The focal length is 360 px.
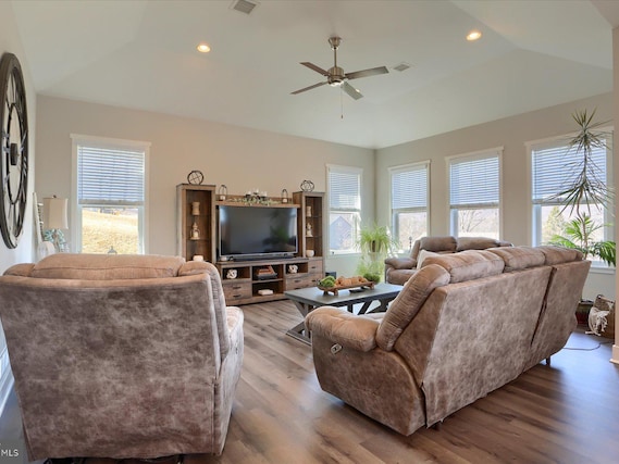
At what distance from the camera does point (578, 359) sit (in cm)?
335

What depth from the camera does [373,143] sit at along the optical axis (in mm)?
7788

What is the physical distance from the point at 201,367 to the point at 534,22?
439cm

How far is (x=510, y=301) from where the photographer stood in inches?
89.8

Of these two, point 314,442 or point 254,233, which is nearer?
point 314,442

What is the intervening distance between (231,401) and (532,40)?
4.76 m

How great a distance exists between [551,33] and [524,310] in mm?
3082

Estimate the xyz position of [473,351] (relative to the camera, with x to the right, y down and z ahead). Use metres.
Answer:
(0.98, 0.72, 2.18)

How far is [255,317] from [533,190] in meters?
4.57

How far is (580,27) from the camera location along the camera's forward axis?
11.6 ft

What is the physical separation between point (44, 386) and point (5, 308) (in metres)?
0.41

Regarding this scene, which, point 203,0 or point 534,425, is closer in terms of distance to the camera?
point 534,425

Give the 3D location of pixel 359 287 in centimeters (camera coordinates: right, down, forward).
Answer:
(58, 66, 423)

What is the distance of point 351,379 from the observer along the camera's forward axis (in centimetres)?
227

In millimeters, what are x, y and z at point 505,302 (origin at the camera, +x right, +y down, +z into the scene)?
(1201, 436, 2241)

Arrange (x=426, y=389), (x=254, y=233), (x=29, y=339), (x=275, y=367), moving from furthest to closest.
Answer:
(x=254, y=233) → (x=275, y=367) → (x=426, y=389) → (x=29, y=339)

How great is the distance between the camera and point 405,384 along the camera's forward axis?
6.44 ft

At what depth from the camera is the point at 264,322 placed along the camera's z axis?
4.59 m

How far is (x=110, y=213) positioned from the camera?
5012 mm

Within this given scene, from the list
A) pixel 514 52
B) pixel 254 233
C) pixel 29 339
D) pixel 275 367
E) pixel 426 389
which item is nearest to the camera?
pixel 29 339

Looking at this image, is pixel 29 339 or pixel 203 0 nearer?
pixel 29 339

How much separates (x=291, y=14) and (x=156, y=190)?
310 centimetres

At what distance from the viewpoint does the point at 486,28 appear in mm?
4206
